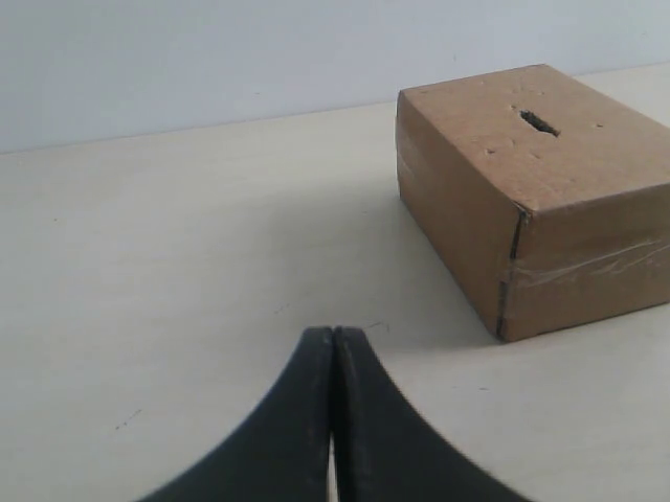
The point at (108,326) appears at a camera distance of 38.0 centimeters.
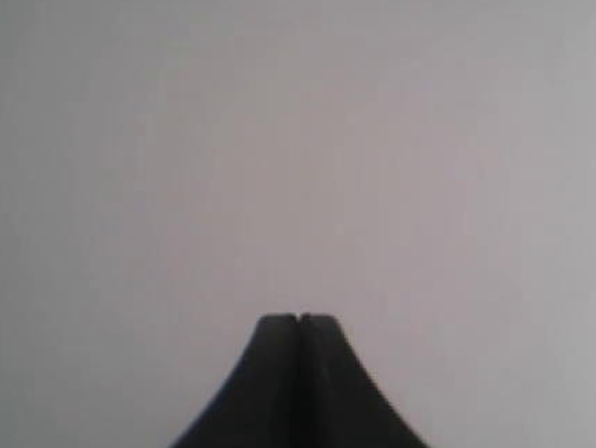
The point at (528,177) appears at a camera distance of 39.5 centimeters.
